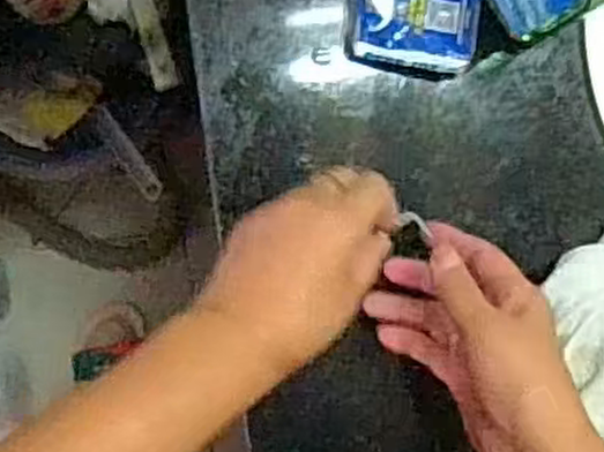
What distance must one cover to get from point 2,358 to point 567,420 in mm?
1031

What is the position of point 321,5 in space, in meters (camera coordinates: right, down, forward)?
(0.013, -0.147, 0.580)

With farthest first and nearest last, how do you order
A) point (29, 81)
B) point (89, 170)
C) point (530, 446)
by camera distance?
point (89, 170) > point (29, 81) > point (530, 446)

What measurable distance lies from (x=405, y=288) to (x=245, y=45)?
0.620 ft

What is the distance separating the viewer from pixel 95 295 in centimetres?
132.3

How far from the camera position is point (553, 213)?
1.941 feet

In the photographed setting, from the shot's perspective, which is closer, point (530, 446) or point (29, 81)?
point (530, 446)

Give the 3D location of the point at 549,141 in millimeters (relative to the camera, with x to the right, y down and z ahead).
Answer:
(164, -57, 593)

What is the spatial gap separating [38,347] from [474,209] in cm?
90.6

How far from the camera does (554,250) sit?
1.927 ft

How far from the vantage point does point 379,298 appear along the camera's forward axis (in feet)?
1.792

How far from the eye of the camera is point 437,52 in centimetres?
55.5

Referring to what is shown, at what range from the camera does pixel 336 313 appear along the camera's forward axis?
1.512 feet

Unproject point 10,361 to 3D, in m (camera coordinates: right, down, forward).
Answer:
(-0.430, 0.200, 1.301)

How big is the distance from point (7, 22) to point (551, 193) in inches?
22.56

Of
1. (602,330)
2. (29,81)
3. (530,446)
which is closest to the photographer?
(530,446)

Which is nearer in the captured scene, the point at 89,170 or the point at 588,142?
the point at 588,142

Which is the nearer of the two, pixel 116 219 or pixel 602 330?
pixel 602 330

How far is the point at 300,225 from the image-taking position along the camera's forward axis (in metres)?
0.458

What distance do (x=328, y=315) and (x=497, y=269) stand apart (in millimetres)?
113

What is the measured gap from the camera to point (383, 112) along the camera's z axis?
58.0cm

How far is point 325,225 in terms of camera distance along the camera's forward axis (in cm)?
45.3

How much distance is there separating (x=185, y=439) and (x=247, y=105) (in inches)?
9.79
